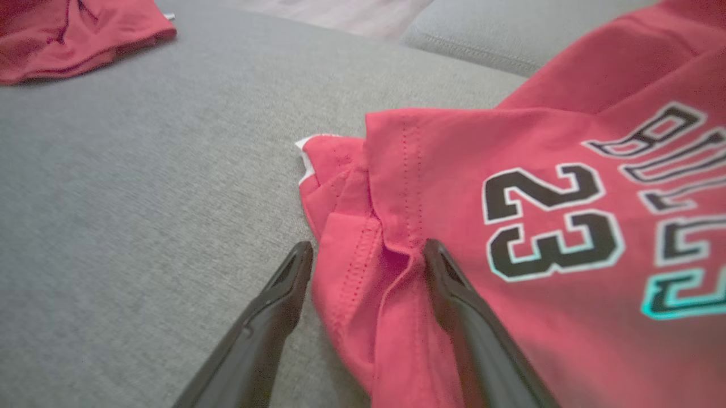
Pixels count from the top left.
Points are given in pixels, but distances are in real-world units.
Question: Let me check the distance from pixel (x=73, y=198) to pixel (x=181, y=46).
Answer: roughly 17.1 cm

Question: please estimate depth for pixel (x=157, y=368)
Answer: roughly 9.3 cm

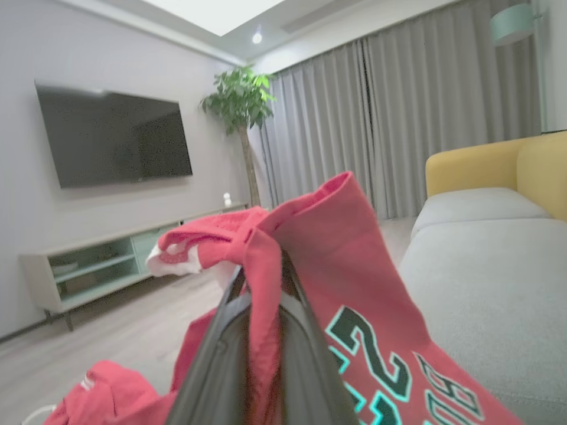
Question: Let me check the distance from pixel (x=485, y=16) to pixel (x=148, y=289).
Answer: roughly 387.9 cm

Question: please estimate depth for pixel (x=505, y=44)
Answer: roughly 283.8 cm

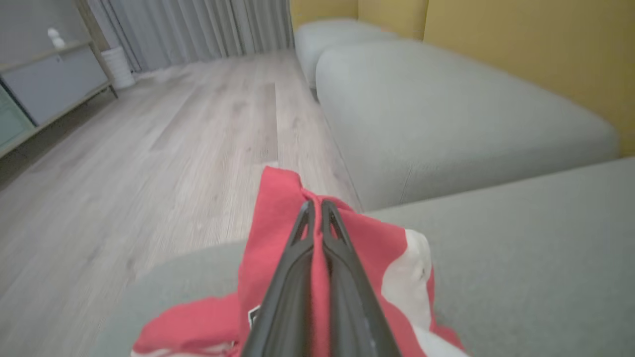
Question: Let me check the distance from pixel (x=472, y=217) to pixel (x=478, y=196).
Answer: roughly 5.4 cm

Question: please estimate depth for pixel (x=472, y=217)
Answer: roughly 31.3 cm

